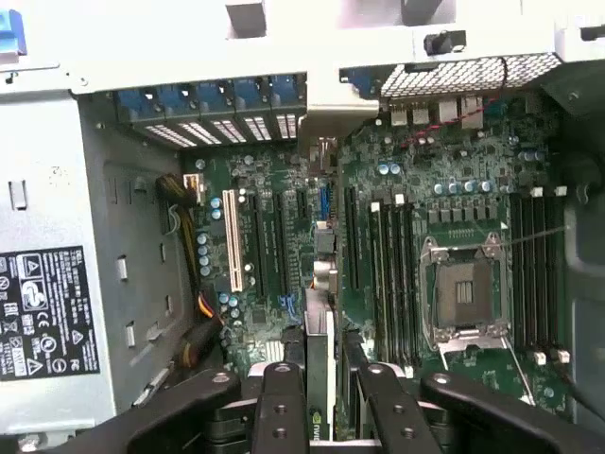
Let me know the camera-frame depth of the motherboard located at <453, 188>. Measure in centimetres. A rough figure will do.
31cm
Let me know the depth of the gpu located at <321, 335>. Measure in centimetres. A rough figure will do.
14cm
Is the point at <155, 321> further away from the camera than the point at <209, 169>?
No
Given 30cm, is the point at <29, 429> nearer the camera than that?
Yes
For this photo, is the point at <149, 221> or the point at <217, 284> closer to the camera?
The point at <149, 221>
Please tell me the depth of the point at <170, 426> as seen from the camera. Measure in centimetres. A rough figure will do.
8cm
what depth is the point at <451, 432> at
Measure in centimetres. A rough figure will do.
10cm
